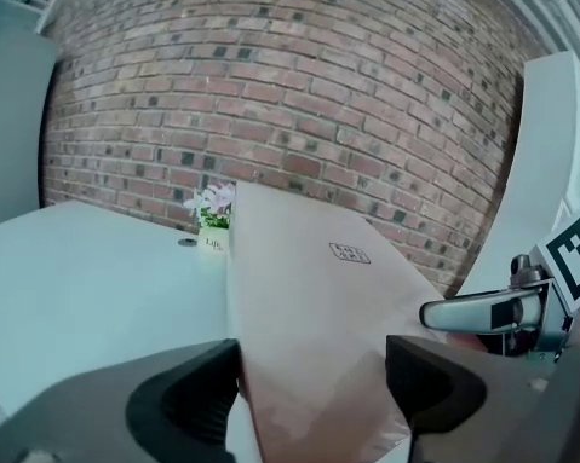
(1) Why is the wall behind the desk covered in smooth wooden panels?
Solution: The wall isn't wood-panelled; it has a brick pattern.
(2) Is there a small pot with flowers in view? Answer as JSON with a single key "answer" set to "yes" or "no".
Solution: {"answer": "yes"}
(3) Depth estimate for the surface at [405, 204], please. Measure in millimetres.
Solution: About 541 millimetres.
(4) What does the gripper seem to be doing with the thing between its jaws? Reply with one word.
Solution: Holding
